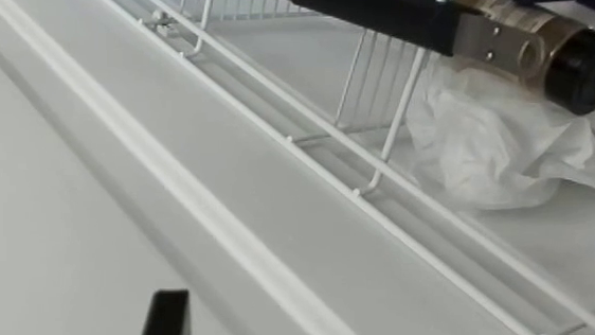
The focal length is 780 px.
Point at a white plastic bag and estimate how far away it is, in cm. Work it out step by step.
Pixel: (500, 144)
Edges: (516, 206), (542, 98)
Apparent size = √((542 - 516)² + (206 - 98)²) = 111 px
True size ≈ 6.3 cm
Depth = focal length · true size / apparent size = 780 · 6.3 / 111 = 44.3 cm
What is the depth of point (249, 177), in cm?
44.1
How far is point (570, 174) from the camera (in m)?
0.446
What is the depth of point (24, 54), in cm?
54.0
